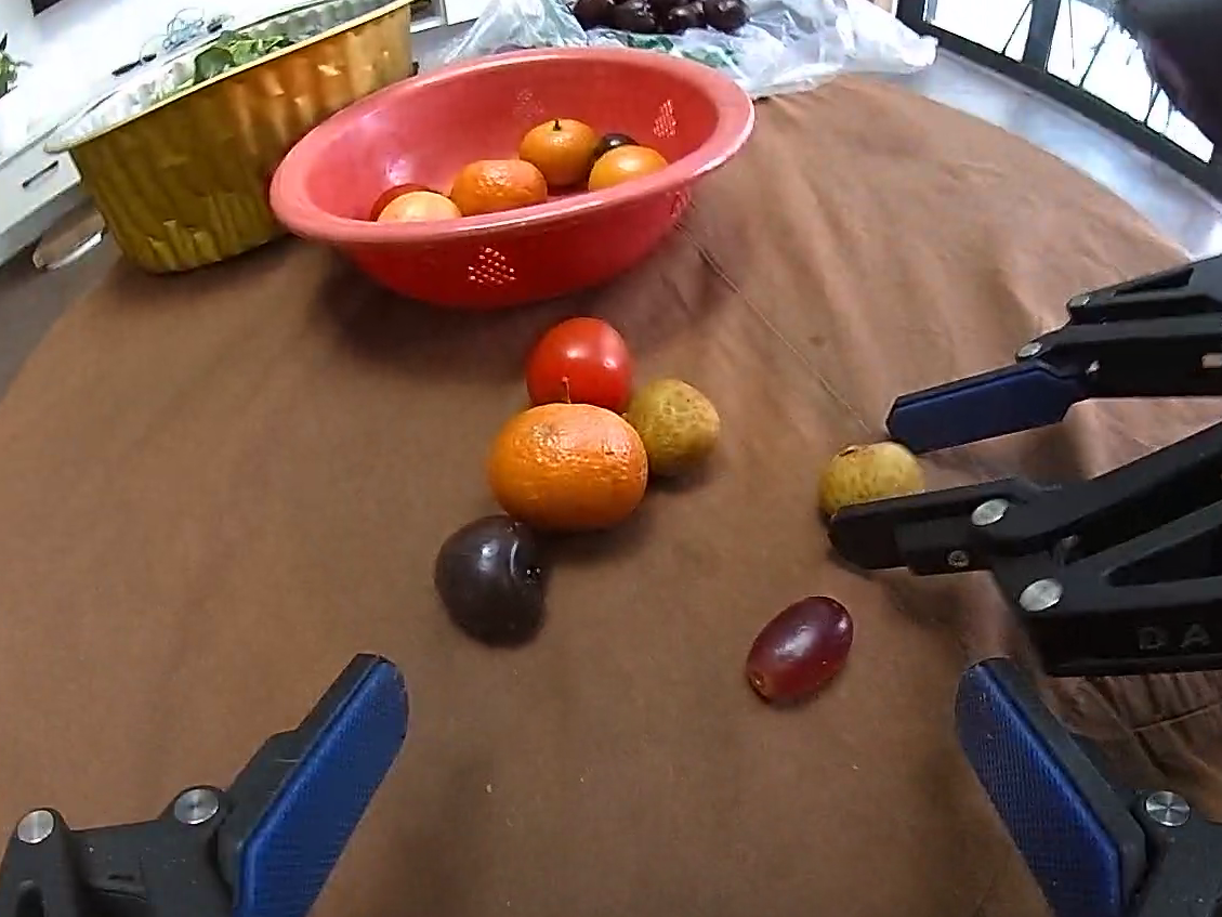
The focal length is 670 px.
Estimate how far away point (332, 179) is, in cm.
23.5
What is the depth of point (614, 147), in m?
0.28
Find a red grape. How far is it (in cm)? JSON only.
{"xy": [800, 651], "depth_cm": 14.2}
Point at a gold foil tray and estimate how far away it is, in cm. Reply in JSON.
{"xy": [248, 139], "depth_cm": 22.9}
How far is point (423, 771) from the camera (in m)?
0.14
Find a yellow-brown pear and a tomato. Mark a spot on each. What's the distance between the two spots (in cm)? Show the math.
Yellow-brown pear: pixel (675, 427), depth: about 17.6 cm
Tomato: pixel (581, 363), depth: about 18.5 cm
Gap across the image: about 3.2 cm
Depth gap = 18.5 - 17.6 = 0.9 cm
Distance = sqrt(gap across the image^2 + depth gap^2) = sqrt(3.2^2 + 0.9^2) = 3.3 cm
